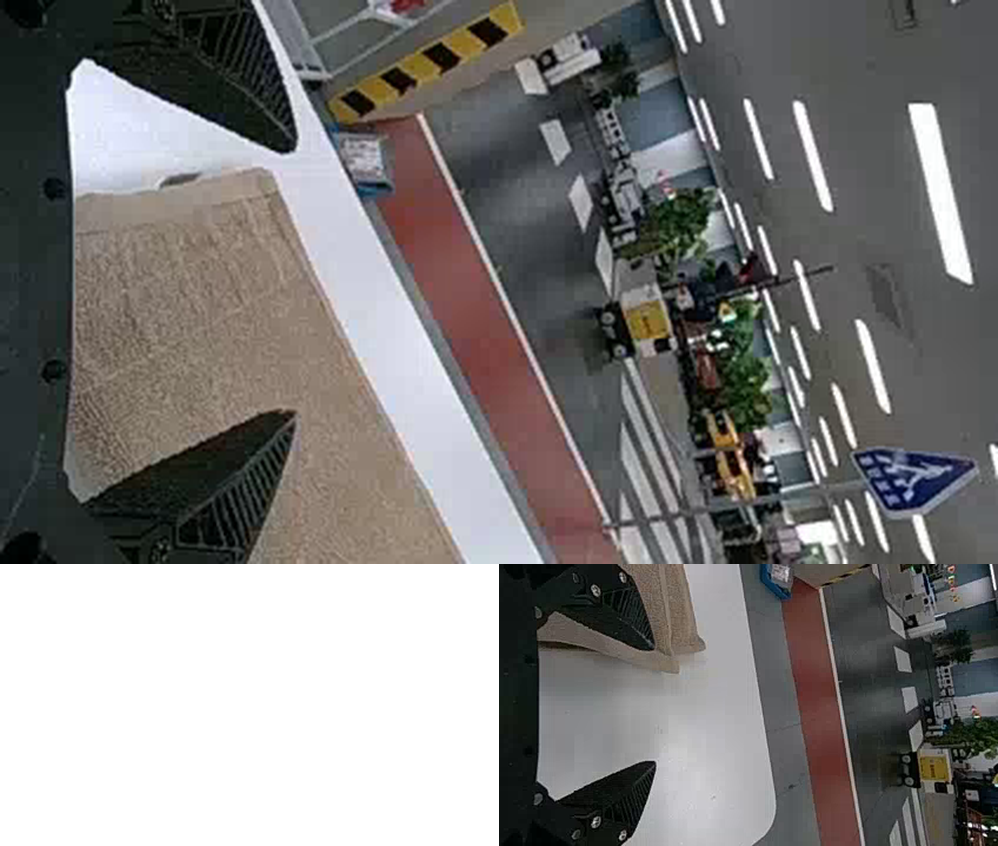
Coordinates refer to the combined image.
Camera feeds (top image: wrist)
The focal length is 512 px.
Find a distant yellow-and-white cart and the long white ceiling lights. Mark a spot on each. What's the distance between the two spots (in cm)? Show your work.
Distant yellow-and-white cart: pixel (645, 320), depth ≈ 531.0 cm
Long white ceiling lights: pixel (940, 186), depth ≈ 323.7 cm
Offset in the image plane ≈ 165.7 cm
Depth offset = 531.0 − 323.7 = 207.3 cm
Total distance = √(offset in the image plane² + depth offset²) = √(165.7² + 207.3²) = 265.4 cm
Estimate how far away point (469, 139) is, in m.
3.575
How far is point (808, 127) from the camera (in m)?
5.353
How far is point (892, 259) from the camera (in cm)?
445.9
